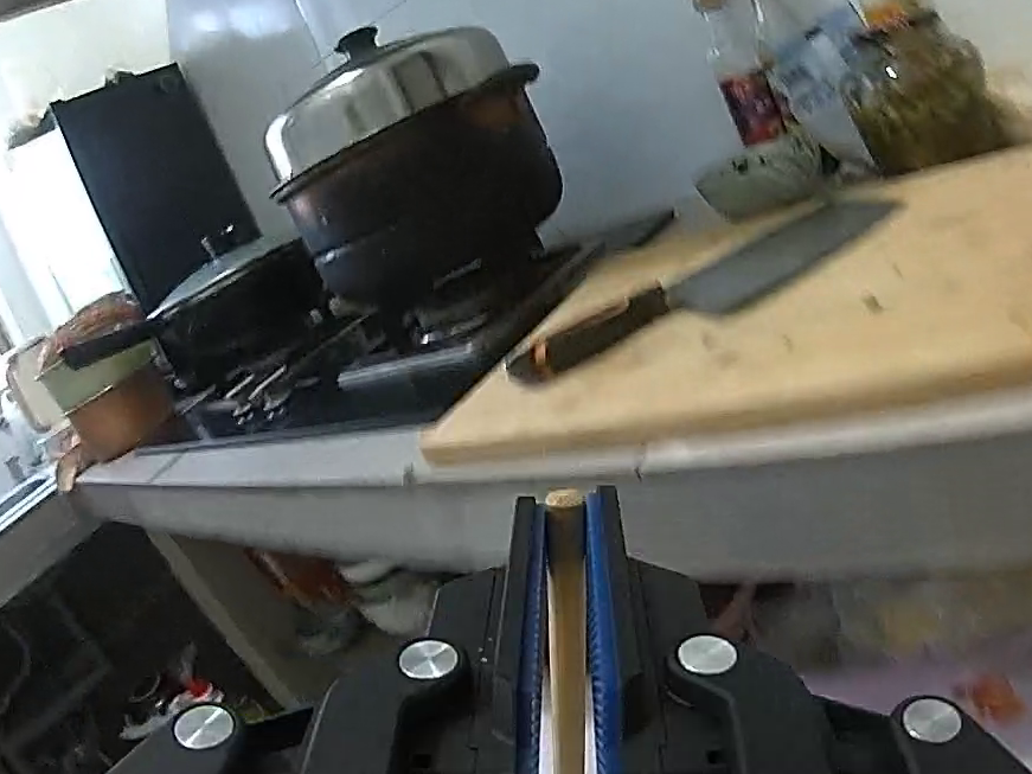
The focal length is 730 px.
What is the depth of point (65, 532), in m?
1.075
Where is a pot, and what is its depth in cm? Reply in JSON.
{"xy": [412, 164], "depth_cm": 60.8}
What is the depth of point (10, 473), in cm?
138.9
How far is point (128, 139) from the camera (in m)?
1.164
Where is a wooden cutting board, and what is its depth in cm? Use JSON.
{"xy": [1012, 270], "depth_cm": 32.4}
